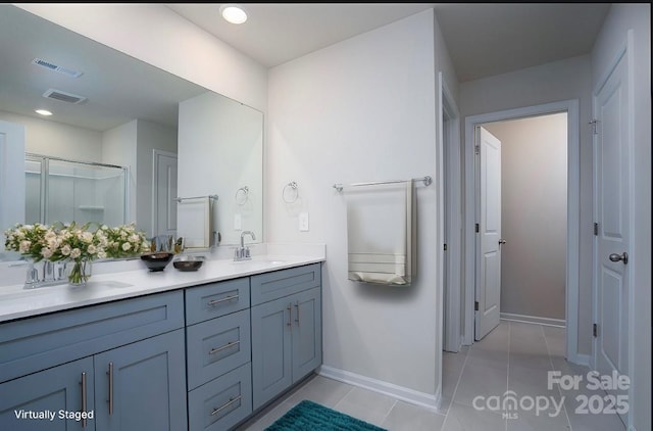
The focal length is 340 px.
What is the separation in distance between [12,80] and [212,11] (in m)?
1.09

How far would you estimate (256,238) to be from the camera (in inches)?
104

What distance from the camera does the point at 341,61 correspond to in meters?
2.42

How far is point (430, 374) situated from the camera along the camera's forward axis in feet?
6.70

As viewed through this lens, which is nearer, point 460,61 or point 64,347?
point 64,347

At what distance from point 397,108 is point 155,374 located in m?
1.94

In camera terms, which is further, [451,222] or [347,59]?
[451,222]

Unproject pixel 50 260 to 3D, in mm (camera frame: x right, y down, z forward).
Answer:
(-1182, 194, 1455)

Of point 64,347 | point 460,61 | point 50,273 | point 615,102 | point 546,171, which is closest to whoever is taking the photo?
point 64,347

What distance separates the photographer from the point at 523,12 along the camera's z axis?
6.81 feet

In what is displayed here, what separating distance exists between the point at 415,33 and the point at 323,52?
0.69 meters

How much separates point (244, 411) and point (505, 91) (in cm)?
309

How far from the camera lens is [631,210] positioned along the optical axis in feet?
5.67

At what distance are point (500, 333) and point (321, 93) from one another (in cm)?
279

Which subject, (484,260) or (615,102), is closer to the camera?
(615,102)

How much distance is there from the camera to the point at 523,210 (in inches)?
146

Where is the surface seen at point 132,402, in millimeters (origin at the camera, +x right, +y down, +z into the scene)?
(-769, 740, 1344)

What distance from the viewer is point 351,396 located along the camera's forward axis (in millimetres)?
2160

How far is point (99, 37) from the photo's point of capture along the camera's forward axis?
1.74 m

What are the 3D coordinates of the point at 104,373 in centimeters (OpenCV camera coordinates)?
(-83, 59, 127)

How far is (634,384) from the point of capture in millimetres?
1638

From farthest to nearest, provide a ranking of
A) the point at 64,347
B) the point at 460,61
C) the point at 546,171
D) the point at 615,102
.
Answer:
the point at 546,171 > the point at 460,61 > the point at 615,102 > the point at 64,347

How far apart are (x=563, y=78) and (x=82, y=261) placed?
3.44m
